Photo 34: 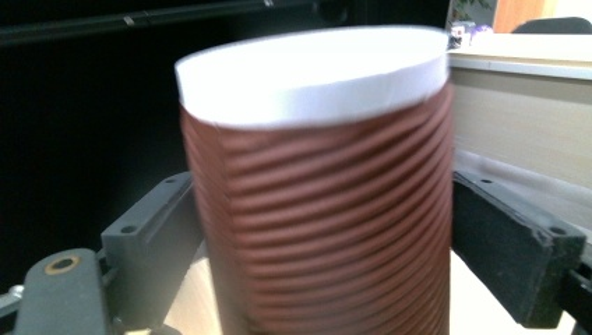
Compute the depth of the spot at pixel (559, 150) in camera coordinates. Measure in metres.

Approximately 1.36 meters.

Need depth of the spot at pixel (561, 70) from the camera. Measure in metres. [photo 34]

Approximately 1.24 meters.

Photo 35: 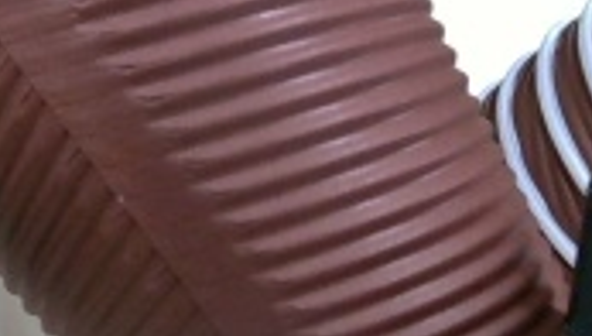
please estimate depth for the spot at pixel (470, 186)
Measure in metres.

Approximately 0.11 meters.

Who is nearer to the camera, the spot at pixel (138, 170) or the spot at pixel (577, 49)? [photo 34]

The spot at pixel (138, 170).

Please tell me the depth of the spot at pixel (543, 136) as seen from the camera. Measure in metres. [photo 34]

Approximately 1.39 meters.

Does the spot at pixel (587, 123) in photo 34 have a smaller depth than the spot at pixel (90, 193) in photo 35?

No.

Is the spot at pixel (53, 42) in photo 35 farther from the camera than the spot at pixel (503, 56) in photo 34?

No.

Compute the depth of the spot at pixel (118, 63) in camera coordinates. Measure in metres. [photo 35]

Approximately 0.10 meters.

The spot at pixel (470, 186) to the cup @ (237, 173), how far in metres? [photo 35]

Approximately 0.04 meters.

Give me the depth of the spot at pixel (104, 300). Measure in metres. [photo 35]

Approximately 0.11 meters.

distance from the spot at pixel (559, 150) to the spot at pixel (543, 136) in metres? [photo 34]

Approximately 0.09 meters.

